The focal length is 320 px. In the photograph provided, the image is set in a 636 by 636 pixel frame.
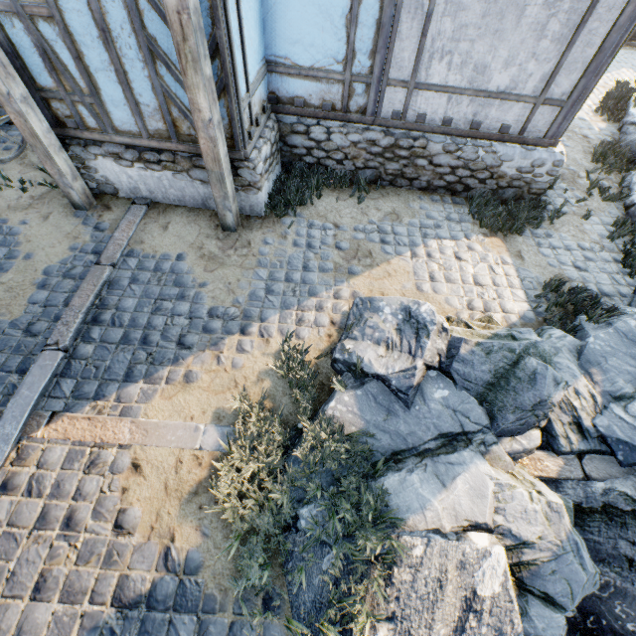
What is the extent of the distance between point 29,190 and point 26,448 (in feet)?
15.7

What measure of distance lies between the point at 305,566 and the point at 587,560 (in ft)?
8.32

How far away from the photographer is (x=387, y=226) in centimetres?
564

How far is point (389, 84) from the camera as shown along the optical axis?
16.5ft

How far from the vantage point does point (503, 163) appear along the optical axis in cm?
559

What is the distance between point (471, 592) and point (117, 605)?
3.03 m

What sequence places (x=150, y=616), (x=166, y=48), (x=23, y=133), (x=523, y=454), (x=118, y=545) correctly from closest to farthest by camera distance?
(x=150, y=616) → (x=118, y=545) → (x=523, y=454) → (x=166, y=48) → (x=23, y=133)

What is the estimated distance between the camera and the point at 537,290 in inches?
196

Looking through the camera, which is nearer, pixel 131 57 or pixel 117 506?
pixel 117 506

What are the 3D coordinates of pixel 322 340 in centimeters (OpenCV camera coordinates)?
(6, 30, 430)

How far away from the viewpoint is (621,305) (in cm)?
489

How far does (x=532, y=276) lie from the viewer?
202 inches

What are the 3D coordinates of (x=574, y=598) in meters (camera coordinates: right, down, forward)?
(2.22, 2.42, 2.74)

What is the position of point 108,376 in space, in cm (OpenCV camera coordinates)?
(-255, 71, 388)

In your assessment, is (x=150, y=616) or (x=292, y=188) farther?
(x=292, y=188)

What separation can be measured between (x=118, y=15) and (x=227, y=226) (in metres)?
2.64

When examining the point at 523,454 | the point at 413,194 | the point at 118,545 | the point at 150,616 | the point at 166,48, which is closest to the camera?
the point at 150,616

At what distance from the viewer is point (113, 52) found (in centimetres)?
388

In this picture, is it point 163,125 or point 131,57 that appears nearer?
point 131,57

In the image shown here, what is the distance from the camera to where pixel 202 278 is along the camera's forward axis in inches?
188

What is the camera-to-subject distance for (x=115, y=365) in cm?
396

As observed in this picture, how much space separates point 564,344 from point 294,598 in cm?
423

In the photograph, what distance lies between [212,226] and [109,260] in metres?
1.64
